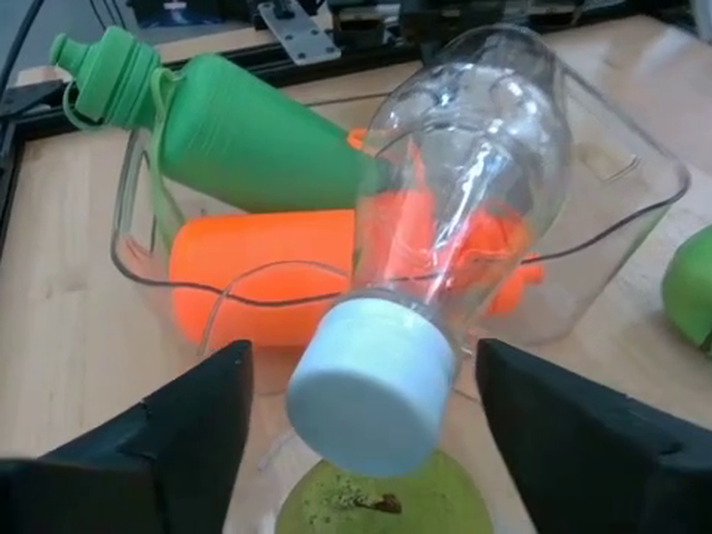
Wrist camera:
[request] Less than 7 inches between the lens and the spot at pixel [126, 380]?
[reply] no
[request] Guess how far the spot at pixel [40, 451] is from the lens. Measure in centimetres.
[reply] About 23.8 centimetres from the camera.
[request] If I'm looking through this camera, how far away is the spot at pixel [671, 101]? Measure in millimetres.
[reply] 470 millimetres.
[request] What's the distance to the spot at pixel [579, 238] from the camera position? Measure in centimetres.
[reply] Maybe 34.6 centimetres.
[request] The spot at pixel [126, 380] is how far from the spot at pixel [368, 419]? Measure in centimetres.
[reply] Roughly 22.6 centimetres.
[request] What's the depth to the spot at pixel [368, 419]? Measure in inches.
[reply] Depth: 3.6 inches.
